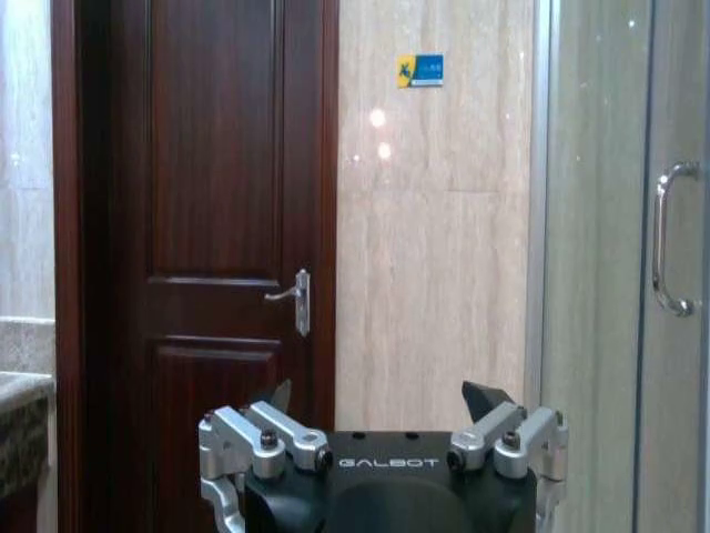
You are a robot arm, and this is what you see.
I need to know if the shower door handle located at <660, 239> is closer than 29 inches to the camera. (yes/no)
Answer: Yes
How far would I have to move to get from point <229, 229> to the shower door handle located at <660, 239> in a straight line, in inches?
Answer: They're about 40 inches apart.
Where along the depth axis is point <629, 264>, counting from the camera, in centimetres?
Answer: Around 61 centimetres.
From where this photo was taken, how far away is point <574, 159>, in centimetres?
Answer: Its depth is about 80 centimetres.
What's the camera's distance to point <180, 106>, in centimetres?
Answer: Roughly 111 centimetres.
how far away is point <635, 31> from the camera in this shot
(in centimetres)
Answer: 63 centimetres or so.
